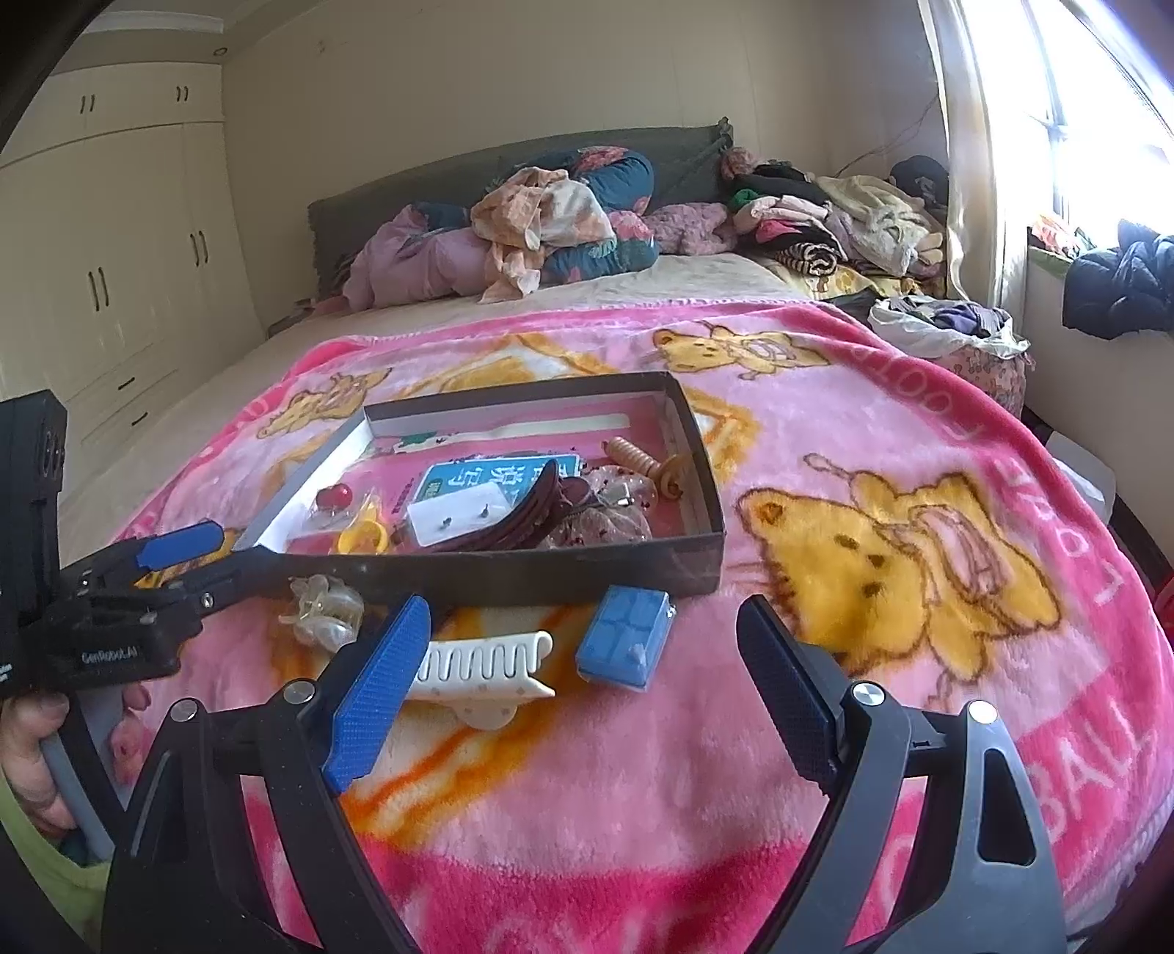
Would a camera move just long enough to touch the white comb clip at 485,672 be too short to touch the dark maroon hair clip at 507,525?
yes
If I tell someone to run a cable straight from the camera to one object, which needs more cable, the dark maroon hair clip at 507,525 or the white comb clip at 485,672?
the dark maroon hair clip
